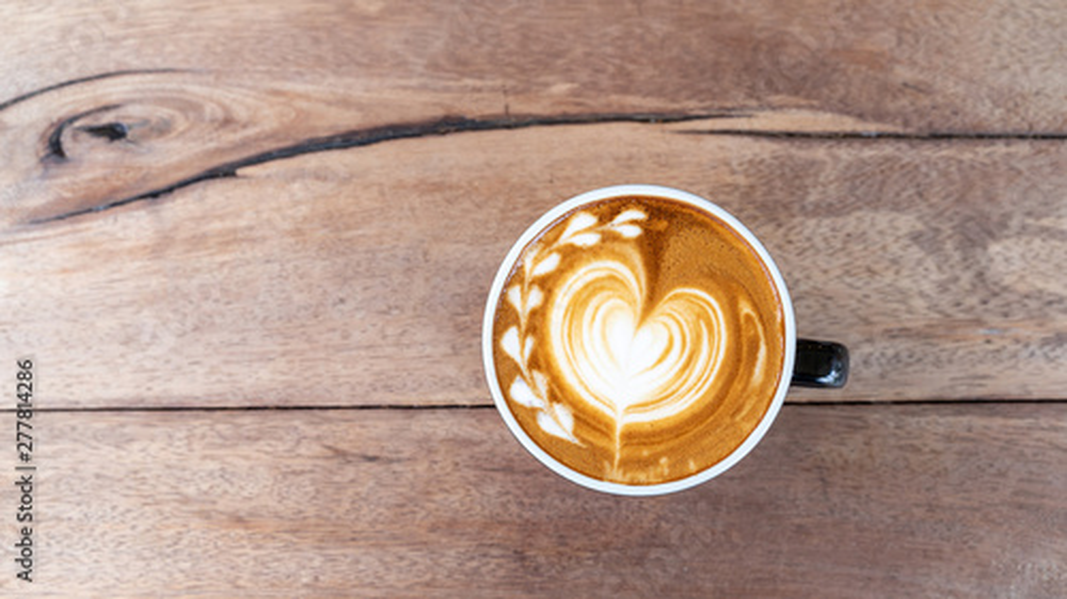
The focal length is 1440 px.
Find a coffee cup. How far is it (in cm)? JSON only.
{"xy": [645, 340], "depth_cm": 47.3}
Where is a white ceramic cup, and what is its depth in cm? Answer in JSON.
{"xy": [713, 467], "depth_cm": 46.5}
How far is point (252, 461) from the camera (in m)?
0.514
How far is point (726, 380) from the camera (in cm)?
47.2
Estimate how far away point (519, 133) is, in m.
0.510
